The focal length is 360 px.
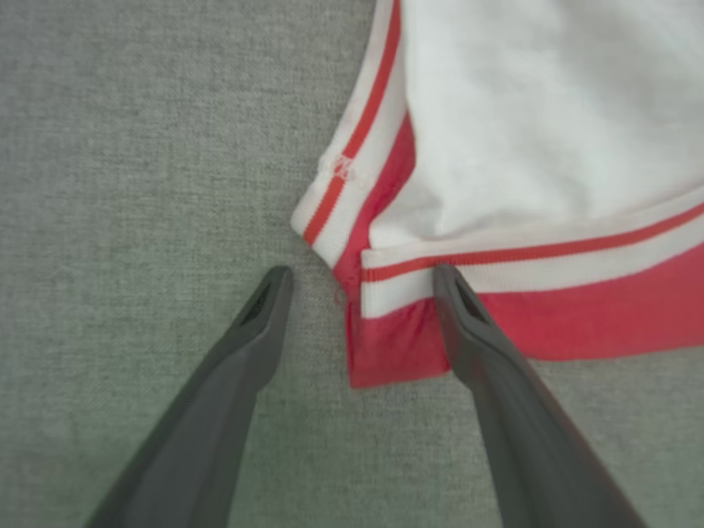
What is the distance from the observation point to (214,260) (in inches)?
3.76

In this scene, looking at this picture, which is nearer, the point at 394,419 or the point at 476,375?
the point at 476,375

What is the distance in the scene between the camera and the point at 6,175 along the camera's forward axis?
9.1 cm

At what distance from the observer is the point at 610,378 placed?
10.6 centimetres

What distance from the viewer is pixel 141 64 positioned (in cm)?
9.2

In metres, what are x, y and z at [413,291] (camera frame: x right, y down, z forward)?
(0.017, 0.007, 0.099)

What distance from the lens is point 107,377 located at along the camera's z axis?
95 mm

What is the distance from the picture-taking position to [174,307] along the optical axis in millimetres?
96

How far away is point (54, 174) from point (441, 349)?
115mm

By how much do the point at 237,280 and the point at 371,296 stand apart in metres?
0.04

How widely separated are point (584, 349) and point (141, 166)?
135mm

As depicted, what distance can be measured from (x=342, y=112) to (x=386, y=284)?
4.9cm

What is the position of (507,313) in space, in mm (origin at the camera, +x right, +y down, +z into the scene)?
(44, 14, 102)

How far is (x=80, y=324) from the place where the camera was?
3.70 inches

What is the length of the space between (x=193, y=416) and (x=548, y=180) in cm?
10.4

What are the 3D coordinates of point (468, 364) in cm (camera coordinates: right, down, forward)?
(2.5, 2.2, 7.9)

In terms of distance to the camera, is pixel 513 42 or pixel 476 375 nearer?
pixel 476 375

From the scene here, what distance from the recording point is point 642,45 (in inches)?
3.84

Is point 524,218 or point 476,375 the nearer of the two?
point 476,375

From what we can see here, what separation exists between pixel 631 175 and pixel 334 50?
9.3 centimetres

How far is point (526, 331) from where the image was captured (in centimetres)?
10.3
